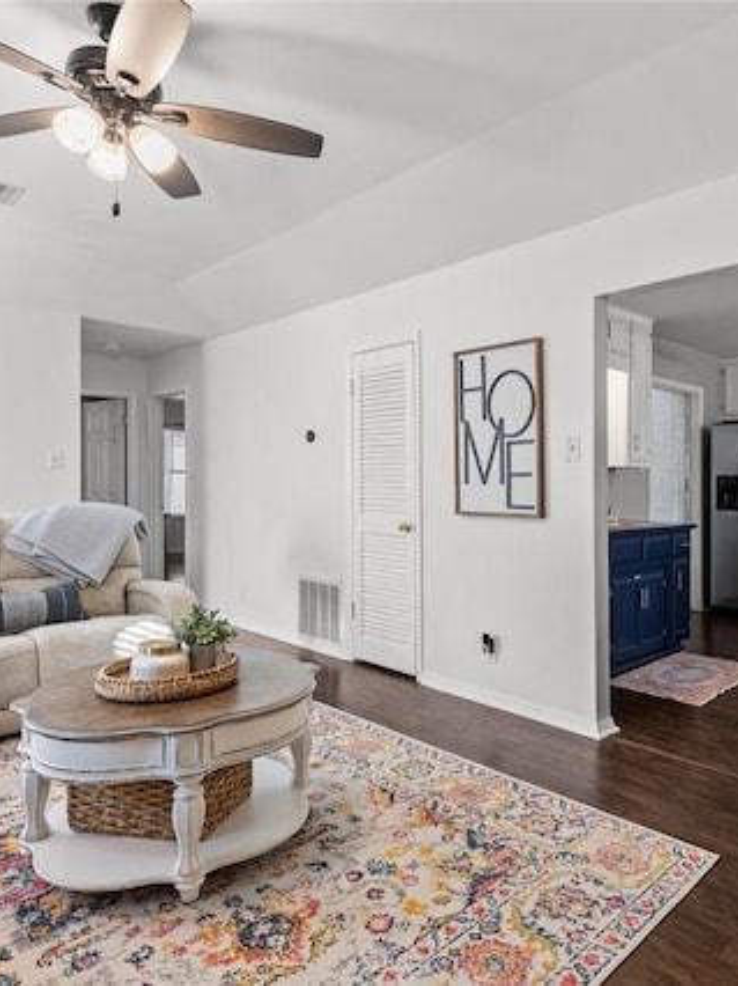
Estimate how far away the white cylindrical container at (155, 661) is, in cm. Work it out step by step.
Edges: (129, 663), (188, 657)
True size ≈ 19.1 cm
Size in the image = sqrt((188 - 129)^2 + (663 - 657)^2) = 59 px
Focal length ≈ 670 px
Distance from the camera = focal length * true size / size in the image = 670 * 19.1 / 59 = 216.9 cm
